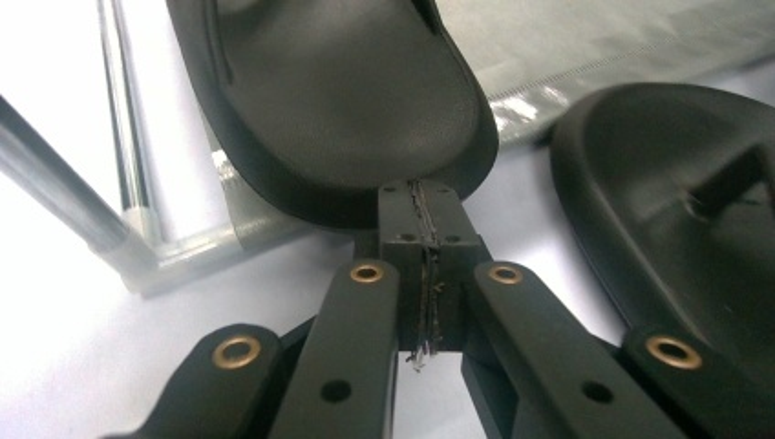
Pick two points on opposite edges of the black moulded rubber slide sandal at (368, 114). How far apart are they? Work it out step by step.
True span ≈ 9.7 cm
Edge pixels: (205, 114), (492, 114)
Span in pixels = 492 - 205 = 287 px
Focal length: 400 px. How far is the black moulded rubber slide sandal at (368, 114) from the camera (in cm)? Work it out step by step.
Depth = focal length × true span / span in pixels = 400 × 9.7 / 287 = 13.5 cm
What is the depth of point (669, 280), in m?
0.113
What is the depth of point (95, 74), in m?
0.180
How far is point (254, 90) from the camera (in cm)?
13.1
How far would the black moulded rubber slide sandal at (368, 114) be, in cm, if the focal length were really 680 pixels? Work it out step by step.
Depth = focal length × true span / span in pixels = 680 × 9.7 / 287 = 23.0 cm
